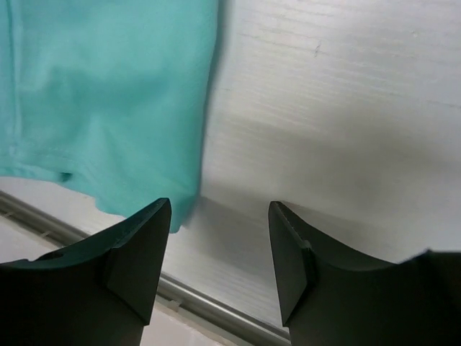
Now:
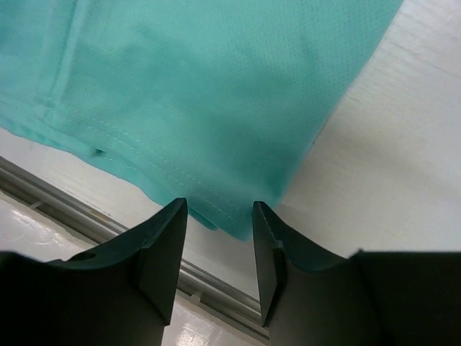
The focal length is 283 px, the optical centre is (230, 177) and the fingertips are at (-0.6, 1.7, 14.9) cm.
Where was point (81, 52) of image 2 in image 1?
[23, 97]
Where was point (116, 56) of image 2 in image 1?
[48, 94]
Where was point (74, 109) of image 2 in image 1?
[32, 143]
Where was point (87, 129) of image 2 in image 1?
[47, 157]
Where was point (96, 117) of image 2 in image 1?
[51, 145]
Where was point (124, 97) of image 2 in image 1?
[66, 125]
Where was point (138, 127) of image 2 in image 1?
[84, 146]
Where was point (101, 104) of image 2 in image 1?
[51, 135]
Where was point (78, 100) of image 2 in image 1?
[33, 135]
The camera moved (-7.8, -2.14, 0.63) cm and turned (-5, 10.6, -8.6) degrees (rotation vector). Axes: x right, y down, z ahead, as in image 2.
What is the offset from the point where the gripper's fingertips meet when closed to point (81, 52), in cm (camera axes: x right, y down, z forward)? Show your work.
In image 1: (23, 97)
Lens distortion: small
Corrected for the turn = (23, 97) rotated by (5, -10.6, 8.6) degrees = (-61, 11)
Shift in x = -61 - 81 = -142 px
Pixels from centre = -61 - 230 = -291 px
Depth = (focal length * move right - pixels from centre * move ahead) / shift = (283 * (-7.8) - (-291) * 0.63) / (-142) = (-2207.4 - (-183.33)) / (-142) = -2024.07 / (-142) = 14.3 cm
Right of the camera = (x - centre x) * depth / focal length = (81 - 230) * 14.3 / 283 = -7.5 cm
Down from the camera = (y - centre y) * depth / focal length = (52 - 177) * 14.3 / 283 = -6.3 cm
From the fingertips = (right, down, depth) - fingertips = (-7.5, -6.3, 14.3) - (-0.6, 1.7, 14.9) = (-6.9, -8.0, -0.6) cm
If I closed now, would that point be between the fingertips? no
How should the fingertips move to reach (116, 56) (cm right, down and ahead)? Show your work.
In image 1: (48, 94)
Lens distortion: small
Corrected for the turn = (48, 94) rotated by (5, -10.6, 8.6) degrees = (-26, 15)
Shift in x = -26 - 116 = -142 px
Pixels from centre = -26 - 230 = -256 px
Depth = (focal length * move right - pixels from centre * move ahead) / shift = (283 * (-7.8) - (-256) * 0.63) / (-142) = (-2207.4 - (-161.28)) / (-142) = -2046.12 / (-142) = 14.4 cm
Right of the camera = (x - centre x) * depth / focal length = (116 - 230) * 14.4 / 283 = -5.8 cm
Down from the camera = (y - centre y) * depth / focal length = (56 - 177) * 14.4 / 283 = -6.2 cm
From the fingertips = (right, down, depth) - fingertips = (-5.8, -6.2, 14.4) - (-0.6, 1.7, 14.9) = (-5.2, -7.9, -0.5) cm
If I closed now, would that point be between the fingertips? no
